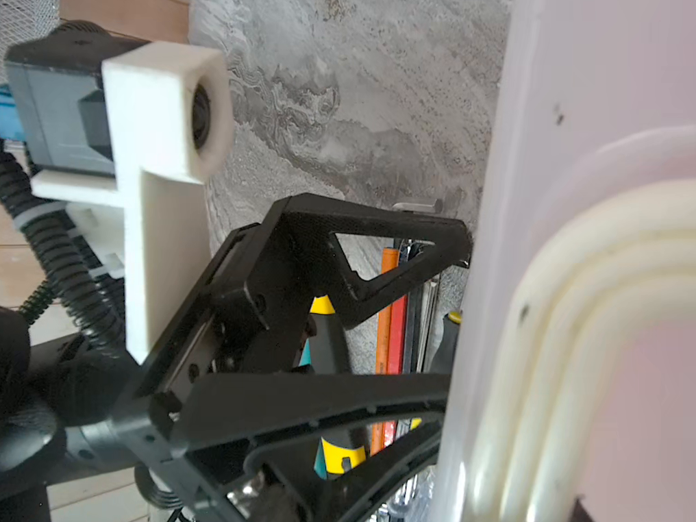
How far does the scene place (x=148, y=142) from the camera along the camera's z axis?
130 mm

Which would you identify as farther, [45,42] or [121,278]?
[121,278]

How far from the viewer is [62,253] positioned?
0.15 m

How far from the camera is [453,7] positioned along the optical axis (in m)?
0.25

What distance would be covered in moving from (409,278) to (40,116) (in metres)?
0.14

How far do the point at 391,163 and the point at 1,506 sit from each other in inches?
9.51

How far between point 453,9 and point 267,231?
16.1cm

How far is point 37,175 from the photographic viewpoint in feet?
0.46

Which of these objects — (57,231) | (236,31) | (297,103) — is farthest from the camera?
(236,31)

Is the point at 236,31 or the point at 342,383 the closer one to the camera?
the point at 342,383

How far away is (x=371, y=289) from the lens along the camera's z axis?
0.22 m

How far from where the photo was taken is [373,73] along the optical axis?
1.007ft

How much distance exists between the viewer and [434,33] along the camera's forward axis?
0.26 metres

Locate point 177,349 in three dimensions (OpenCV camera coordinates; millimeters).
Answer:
(-54, 27, 159)

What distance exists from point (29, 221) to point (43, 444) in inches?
3.14

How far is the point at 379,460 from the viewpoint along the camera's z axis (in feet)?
0.45

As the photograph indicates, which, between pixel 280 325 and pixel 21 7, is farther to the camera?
pixel 21 7

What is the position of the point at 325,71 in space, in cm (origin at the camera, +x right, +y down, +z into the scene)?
(-1.5, -13.5, 35.2)

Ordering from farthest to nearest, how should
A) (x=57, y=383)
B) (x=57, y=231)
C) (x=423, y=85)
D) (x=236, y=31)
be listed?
(x=236, y=31)
(x=423, y=85)
(x=57, y=383)
(x=57, y=231)

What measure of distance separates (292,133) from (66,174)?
0.873ft

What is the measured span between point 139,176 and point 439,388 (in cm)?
9.8

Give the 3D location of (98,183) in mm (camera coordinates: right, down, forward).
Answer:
(-68, -20, 138)

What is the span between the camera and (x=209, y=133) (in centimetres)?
14.7
